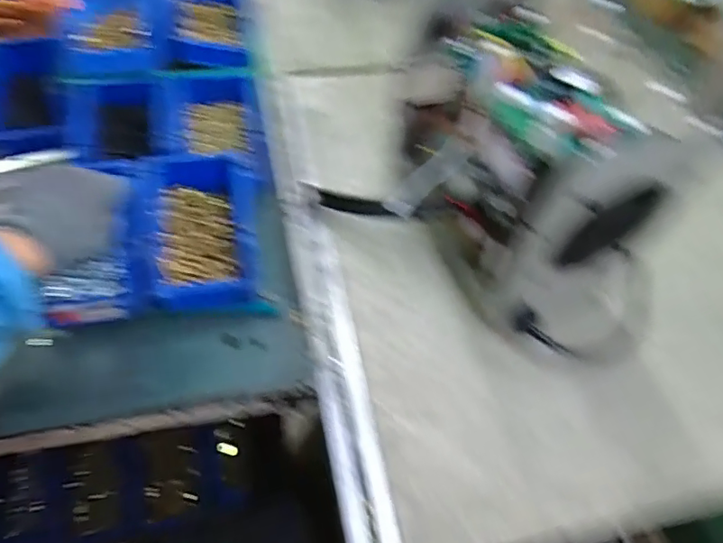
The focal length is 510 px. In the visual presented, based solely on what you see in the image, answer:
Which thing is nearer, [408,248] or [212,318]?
[212,318]

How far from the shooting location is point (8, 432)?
429 millimetres

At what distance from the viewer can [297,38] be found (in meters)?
0.917

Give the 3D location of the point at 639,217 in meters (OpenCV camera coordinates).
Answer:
(0.248, -0.048, 0.457)

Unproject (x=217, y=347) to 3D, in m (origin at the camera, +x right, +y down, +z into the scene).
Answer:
(-0.139, 0.074, 0.495)

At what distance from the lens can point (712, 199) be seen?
2.105ft

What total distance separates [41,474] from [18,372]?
39.2 cm

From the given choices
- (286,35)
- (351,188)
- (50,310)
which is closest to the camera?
(50,310)

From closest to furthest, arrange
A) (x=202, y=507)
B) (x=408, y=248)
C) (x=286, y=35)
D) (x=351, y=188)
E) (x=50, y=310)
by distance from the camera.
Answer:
1. (x=50, y=310)
2. (x=408, y=248)
3. (x=351, y=188)
4. (x=202, y=507)
5. (x=286, y=35)

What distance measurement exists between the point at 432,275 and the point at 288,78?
0.436 metres

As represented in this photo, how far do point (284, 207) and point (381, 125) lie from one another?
0.584ft

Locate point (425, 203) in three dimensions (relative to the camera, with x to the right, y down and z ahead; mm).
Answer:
(69, -74, 555)

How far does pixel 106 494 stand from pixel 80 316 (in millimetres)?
420

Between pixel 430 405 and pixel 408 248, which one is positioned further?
pixel 408 248

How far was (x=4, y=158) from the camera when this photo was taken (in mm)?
622

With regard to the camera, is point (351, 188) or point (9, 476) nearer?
point (351, 188)

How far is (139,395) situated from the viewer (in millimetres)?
466

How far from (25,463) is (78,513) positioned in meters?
0.122

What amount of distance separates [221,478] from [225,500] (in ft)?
0.104

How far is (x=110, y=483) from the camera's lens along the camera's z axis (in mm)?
764

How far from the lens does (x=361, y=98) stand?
0.739m

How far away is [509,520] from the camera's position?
427 millimetres

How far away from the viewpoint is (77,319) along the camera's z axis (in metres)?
0.478
